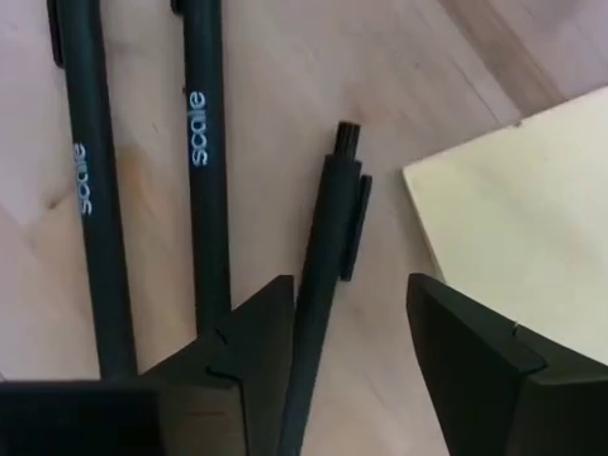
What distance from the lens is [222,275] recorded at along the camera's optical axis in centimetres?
11.4

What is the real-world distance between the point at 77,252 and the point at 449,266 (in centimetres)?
10.6

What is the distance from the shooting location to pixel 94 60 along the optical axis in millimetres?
109

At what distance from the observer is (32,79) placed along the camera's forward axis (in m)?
0.116

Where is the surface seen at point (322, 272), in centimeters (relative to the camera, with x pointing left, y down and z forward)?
(-0.5, 1.2, 11.2)

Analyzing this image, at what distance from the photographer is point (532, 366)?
6.1 centimetres

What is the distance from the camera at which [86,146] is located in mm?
110

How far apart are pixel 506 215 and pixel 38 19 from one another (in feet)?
0.452

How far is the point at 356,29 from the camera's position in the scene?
11.0cm

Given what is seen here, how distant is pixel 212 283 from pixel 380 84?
7.1cm

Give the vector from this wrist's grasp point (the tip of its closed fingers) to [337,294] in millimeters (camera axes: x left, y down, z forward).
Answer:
(5, 1, 10)

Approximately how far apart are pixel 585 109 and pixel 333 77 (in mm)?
68

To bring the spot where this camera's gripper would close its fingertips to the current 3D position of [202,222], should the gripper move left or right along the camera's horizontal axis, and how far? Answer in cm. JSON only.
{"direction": "left", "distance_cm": 4.2}

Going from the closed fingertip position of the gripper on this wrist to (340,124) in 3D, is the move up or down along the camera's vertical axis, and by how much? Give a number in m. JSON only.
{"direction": "up", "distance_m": 0.046}

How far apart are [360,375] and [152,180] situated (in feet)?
0.269

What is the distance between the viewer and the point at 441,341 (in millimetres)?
85

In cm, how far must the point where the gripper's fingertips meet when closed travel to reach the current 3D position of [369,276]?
1.1

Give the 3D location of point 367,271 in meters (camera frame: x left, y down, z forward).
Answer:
(-0.018, 0.012, 0.117)

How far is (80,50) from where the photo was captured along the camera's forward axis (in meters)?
0.108

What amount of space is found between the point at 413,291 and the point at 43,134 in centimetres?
11.0

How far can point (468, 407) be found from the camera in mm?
74

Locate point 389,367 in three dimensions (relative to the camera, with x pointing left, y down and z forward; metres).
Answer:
(-0.025, 0.041, 0.120)
